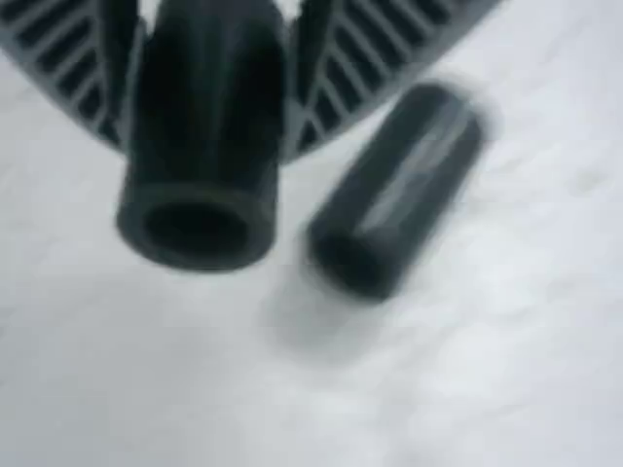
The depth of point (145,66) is 82mm.
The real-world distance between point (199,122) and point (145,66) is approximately 18mm.
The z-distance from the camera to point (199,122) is 75mm.
